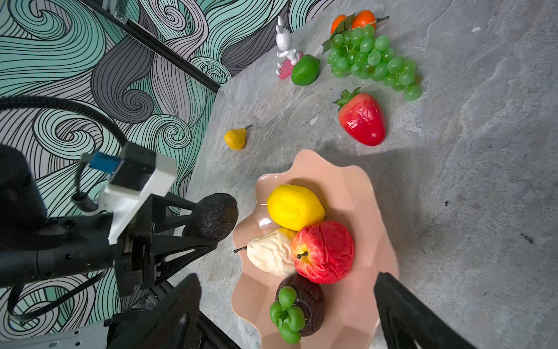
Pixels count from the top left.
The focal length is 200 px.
What's the depth of the fruit bowl at pixel (x=362, y=196) in this frame in mm? Roughly is fine. Just the number.
Answer:
226
The spot at (x=132, y=234) from the fruit bowl at pixel (x=362, y=196), distance in mm? Roughly is fine. Just the number.
Answer:
250
depth check: the spot at (x=503, y=196) vs the spot at (x=325, y=164), which is farther
Answer:
spot at (x=325, y=164)
which one closer to camera, the spot at (x=426, y=277) or the spot at (x=425, y=169)?
Answer:
spot at (x=426, y=277)
Could you estimate how much farther the spot at (x=66, y=77) is from the camera than the spot at (x=132, y=234) in mm? Roughly is fine. Just the number.
Answer:
360
For this image, determine the depth of the spot at (x=67, y=229). Use mm. Roughly is fine. Just the number.
Answer:
189
How far does the spot at (x=325, y=164) sit from the spot at (x=66, y=77) in mm? Roughly is fine. Just the number.
Answer:
787
